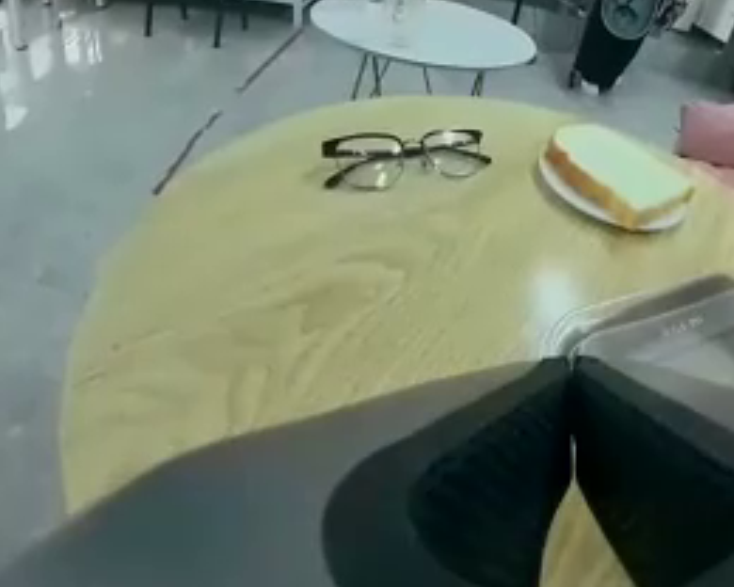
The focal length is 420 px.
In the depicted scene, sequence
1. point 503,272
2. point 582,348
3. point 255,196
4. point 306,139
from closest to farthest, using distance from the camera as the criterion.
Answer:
1. point 582,348
2. point 503,272
3. point 255,196
4. point 306,139

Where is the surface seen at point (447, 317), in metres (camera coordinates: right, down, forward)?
(0.046, 0.015, 0.259)

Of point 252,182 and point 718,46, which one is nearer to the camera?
point 252,182

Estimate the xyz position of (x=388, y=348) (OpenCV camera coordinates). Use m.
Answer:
(0.011, 0.030, 0.247)

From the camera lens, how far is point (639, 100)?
212.8 cm

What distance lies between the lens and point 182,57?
6.617 ft

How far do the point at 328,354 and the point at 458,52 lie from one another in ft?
2.179

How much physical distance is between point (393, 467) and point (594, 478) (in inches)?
1.85

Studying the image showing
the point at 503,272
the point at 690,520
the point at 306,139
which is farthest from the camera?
the point at 306,139

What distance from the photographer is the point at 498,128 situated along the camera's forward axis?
1.329 feet

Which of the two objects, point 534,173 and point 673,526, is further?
point 534,173

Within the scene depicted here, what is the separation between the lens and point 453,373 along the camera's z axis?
0.778 feet

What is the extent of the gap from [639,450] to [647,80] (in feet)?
11.134

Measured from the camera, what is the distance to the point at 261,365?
9.42 inches

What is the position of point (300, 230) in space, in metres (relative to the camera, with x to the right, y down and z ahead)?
(-0.044, -0.040, 0.301)

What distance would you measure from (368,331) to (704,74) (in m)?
4.165

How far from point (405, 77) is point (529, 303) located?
2.076 meters

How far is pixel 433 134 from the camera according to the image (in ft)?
1.140

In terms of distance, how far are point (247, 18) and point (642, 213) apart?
2680 mm

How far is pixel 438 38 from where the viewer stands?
2.399ft

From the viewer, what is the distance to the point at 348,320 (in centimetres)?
25.8

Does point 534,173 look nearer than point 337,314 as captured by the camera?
No

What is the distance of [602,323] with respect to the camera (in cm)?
25.1
